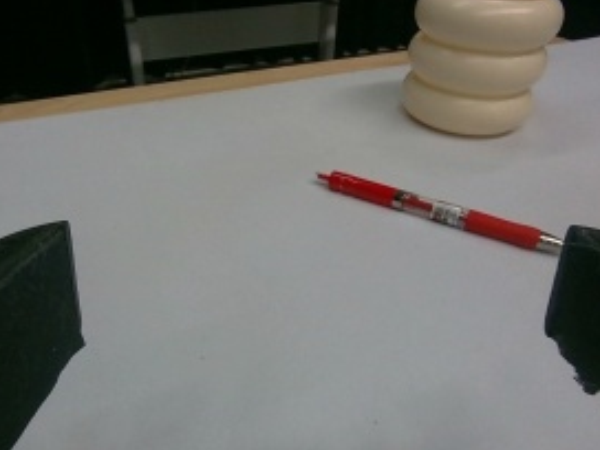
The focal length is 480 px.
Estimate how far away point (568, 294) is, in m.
0.083
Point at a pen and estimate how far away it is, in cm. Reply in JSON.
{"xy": [444, 212], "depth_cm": 27.9}
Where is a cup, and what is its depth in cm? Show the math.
Pixel: (488, 20)
Endpoints: (411, 46), (544, 67)
Size in pixels = sqrt((544 - 411)^2 + (67 - 46)^2) = 135 px
Real size: about 9.8 cm
Depth = focal length * real size / size in pixels = 480 * 9.8 / 135 = 34.8 cm
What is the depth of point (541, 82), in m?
0.481
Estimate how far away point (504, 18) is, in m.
0.322
